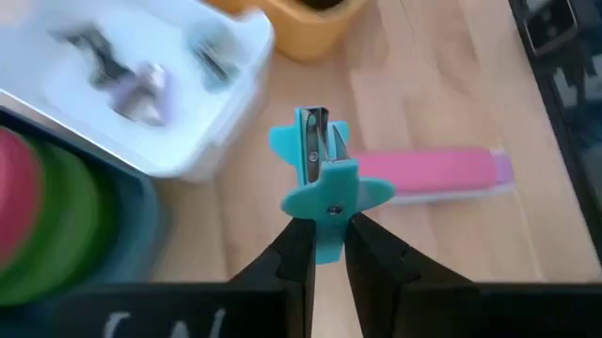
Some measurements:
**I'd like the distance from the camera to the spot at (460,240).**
Approx. 27.4 cm

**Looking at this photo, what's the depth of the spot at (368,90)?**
Approx. 30.0 cm

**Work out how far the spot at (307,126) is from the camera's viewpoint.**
Approx. 11.0 cm

